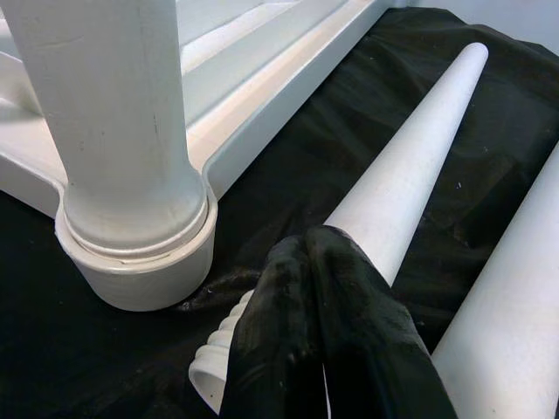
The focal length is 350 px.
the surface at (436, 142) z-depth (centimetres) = 20.7
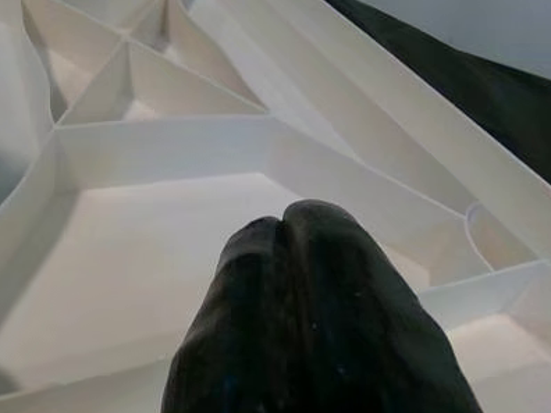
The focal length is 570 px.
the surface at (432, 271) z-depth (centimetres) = 26.4
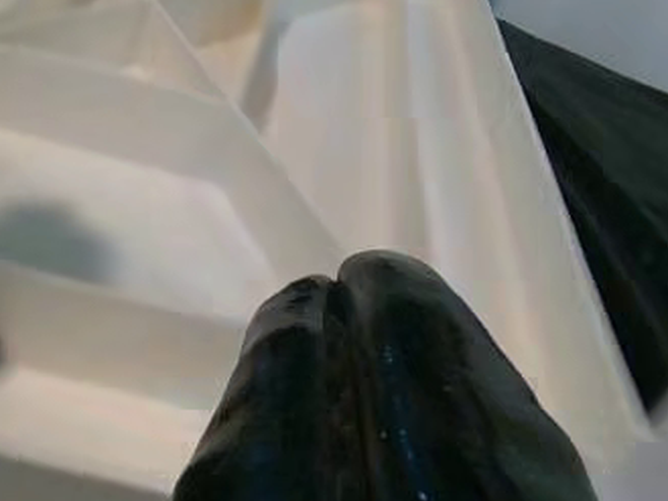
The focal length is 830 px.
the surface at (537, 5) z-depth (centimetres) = 62.7
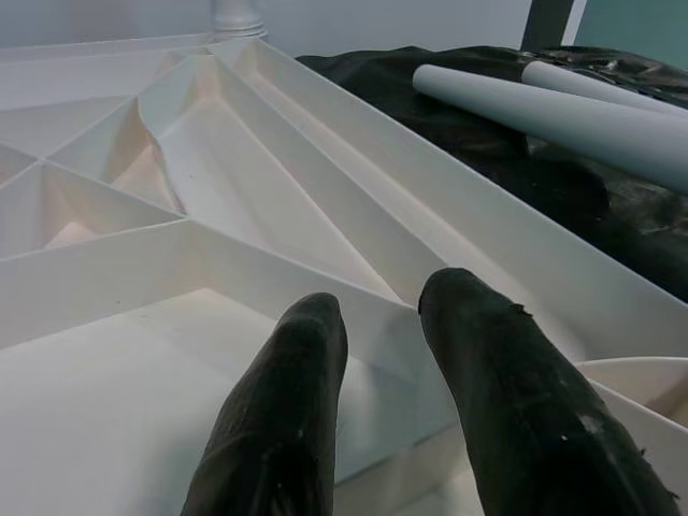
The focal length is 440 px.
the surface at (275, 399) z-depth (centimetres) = 6.2
